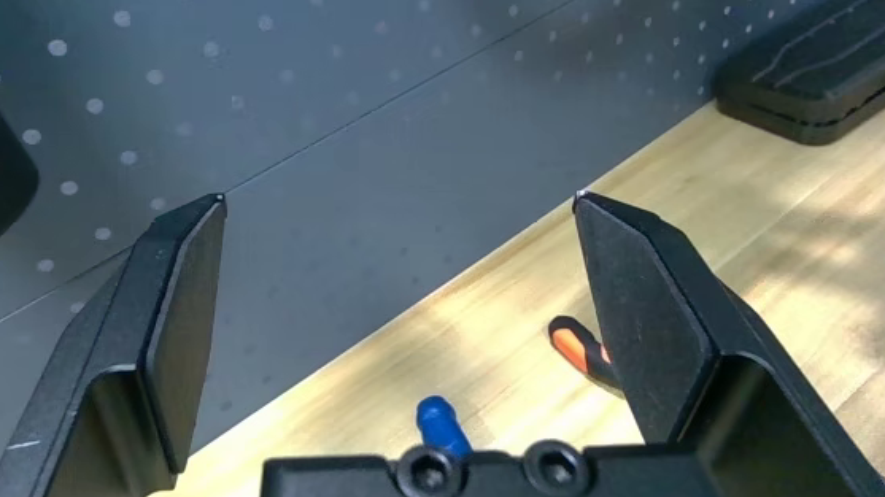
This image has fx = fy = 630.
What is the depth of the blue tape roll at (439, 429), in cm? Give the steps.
Physical size ≈ 1.8 cm
Edges: (421, 438), (456, 422)
Size in pixels = √((456 - 421)² + (438 - 422)²) = 38 px
Depth = focal length · physical size / size in pixels = 630 · 1.8 / 38 = 29.8 cm
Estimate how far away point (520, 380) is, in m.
0.315
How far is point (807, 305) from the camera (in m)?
0.312
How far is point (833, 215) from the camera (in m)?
0.353
